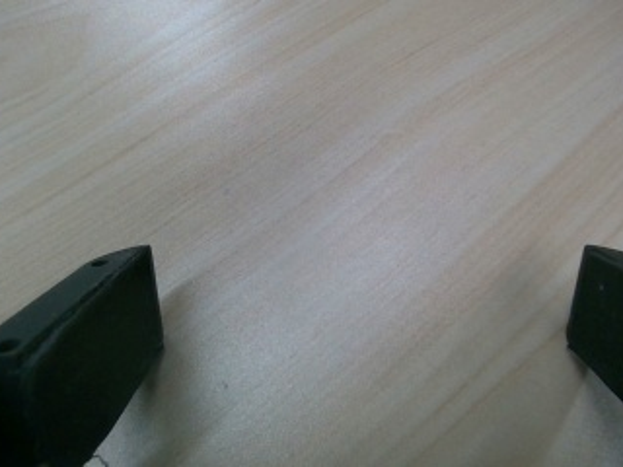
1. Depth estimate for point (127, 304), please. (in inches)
about 3.0 inches
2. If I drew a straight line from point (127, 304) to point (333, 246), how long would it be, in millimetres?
about 49 millimetres
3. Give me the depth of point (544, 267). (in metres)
about 0.101 metres
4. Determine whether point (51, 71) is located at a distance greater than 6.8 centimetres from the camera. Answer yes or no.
yes
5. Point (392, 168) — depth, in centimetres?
about 11.7 centimetres
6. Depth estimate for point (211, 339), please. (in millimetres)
about 97 millimetres
